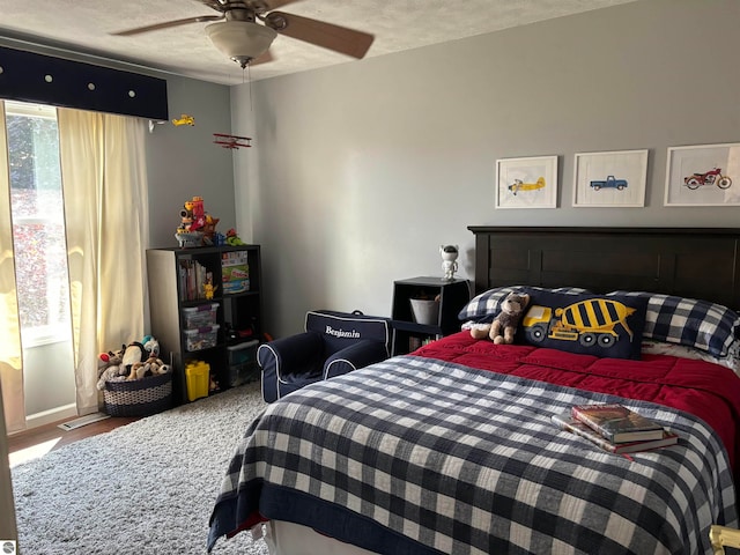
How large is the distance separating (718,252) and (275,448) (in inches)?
92.3

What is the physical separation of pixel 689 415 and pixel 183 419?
303 centimetres

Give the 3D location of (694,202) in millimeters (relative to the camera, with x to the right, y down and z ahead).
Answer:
(1697, -390, 2898)

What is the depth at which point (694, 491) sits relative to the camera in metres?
1.54

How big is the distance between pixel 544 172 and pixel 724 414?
5.78 ft

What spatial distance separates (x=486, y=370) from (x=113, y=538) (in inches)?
69.6

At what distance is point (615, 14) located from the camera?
3014 mm

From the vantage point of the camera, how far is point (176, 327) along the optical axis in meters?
4.03

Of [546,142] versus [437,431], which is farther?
[546,142]

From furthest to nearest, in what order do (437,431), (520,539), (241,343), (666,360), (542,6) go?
1. (241,343)
2. (542,6)
3. (666,360)
4. (437,431)
5. (520,539)

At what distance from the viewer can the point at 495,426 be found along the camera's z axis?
183cm

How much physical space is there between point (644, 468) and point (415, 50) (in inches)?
121

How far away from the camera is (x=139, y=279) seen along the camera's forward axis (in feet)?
13.5

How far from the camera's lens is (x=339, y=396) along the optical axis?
212 centimetres

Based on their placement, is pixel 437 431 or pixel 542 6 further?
pixel 542 6

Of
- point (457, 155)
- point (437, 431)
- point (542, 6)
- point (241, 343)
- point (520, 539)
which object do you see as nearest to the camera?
point (520, 539)

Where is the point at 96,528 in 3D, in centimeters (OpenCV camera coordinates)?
(-122, 112, 247)

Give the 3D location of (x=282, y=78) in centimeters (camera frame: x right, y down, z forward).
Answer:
(-70, -161, 446)

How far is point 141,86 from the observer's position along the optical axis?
156 inches

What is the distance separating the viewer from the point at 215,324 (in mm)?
4262

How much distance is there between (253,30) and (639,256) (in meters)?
2.26

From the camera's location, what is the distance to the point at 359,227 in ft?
13.8

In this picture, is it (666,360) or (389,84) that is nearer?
(666,360)
